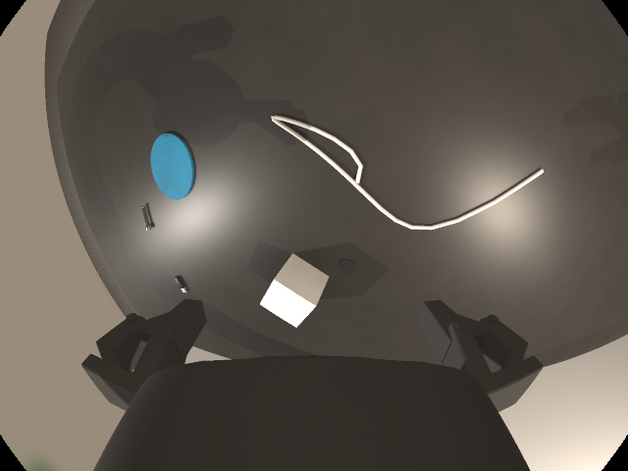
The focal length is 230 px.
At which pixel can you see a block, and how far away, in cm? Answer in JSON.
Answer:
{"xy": [294, 290], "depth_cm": 23.6}

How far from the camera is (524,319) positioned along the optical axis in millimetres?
213

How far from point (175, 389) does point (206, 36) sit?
1.032ft

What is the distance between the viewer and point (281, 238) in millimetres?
274

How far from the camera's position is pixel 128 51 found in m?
0.205

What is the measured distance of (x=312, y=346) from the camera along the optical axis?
0.361 m

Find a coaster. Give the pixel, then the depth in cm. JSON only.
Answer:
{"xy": [172, 166], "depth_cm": 27.3}

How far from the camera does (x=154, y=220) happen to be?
1.142ft

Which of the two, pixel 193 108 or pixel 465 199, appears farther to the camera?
pixel 193 108

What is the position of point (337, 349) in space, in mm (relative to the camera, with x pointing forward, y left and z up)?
(345, -38, -186)

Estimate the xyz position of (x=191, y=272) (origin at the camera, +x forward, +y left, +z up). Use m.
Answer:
(0.375, 0.221, -0.066)

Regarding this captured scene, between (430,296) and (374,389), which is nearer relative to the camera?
(374,389)

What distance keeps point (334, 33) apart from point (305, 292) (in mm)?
260

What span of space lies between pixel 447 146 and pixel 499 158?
5.5 cm

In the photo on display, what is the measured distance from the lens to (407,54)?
0.144m

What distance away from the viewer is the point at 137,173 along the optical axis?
311 mm

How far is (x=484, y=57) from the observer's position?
11.9 centimetres

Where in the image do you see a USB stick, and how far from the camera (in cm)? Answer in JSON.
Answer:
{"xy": [181, 284], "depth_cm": 39.7}

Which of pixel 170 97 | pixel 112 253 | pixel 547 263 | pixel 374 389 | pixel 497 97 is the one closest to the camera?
pixel 374 389

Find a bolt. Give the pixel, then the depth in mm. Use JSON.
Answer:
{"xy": [146, 217], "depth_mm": 343}

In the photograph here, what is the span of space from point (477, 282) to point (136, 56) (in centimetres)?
57.4
